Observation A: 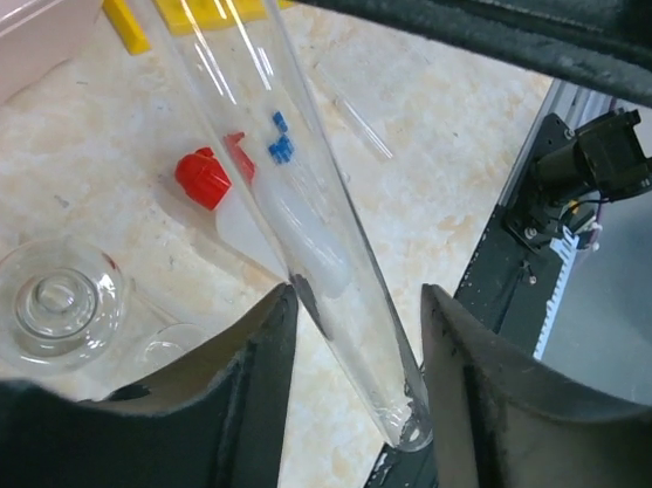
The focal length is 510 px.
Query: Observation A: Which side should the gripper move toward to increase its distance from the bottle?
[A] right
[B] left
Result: [A] right
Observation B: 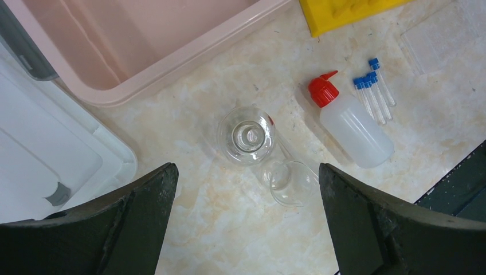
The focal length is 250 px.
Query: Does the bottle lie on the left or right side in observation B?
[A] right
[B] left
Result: [A] right
